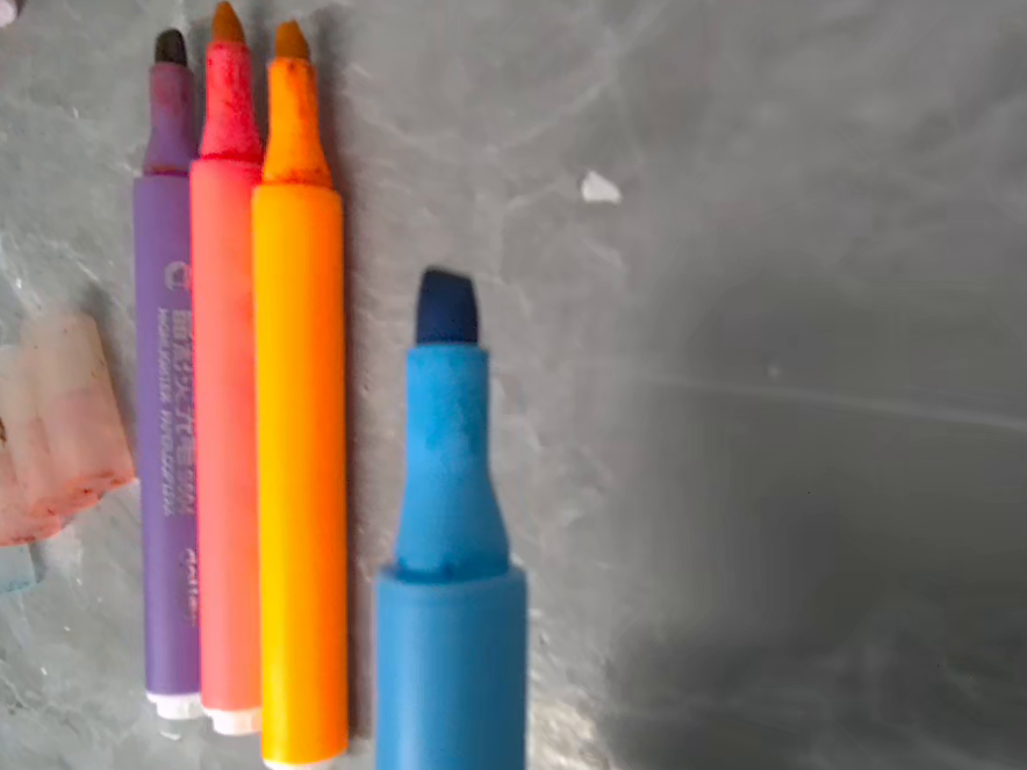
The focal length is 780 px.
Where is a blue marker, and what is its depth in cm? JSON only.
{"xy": [454, 590], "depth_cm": 6.7}
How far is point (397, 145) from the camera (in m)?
0.13
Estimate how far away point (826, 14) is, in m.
0.10
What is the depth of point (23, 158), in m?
0.19
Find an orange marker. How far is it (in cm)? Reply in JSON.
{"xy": [300, 208], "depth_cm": 12.9}
